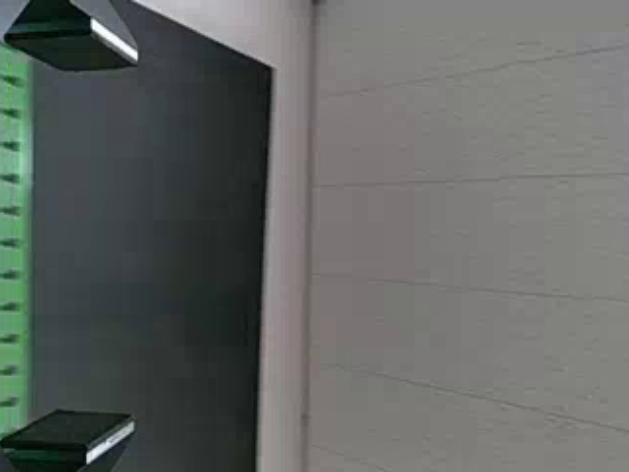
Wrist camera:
The depth at pixel (541, 353) is 102.5 centimeters.
Measured from the camera, pixel (608, 362) is 93.9 centimeters away.
The depth at pixel (533, 447) is 103.6 centimeters.
Weighing pixel (407, 50) against pixel (519, 191) for camera distance, the nearer is pixel (519, 191).
The z-distance from the camera to pixel (337, 28) is 138.1 centimeters.
Pixel (462, 297) has a depth from the camera of 114.3 centimeters.
Going straight from pixel (337, 28) to pixel (519, 191) covers 79.4 centimeters.
